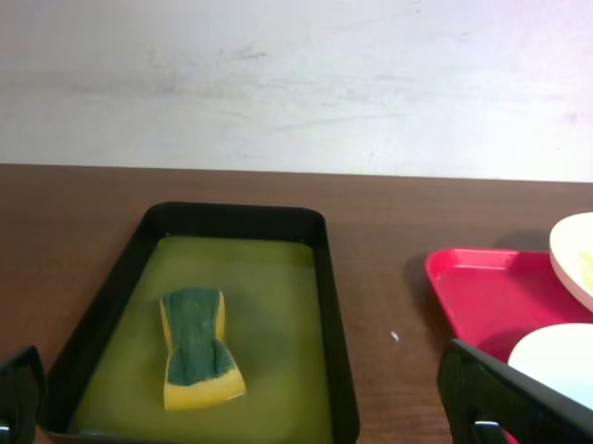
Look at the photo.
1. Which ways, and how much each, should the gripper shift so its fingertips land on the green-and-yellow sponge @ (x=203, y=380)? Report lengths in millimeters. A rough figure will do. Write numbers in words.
Twenty-six millimetres to the left / one hundred thirty-six millimetres down / one hundred twenty millimetres forward
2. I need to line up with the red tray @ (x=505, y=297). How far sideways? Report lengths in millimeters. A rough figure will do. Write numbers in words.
Two hundred forty-five millimetres to the right
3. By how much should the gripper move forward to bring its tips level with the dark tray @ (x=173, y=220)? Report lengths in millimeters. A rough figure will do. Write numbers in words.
Three hundred thirty-seven millimetres
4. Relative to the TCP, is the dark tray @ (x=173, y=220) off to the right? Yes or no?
No
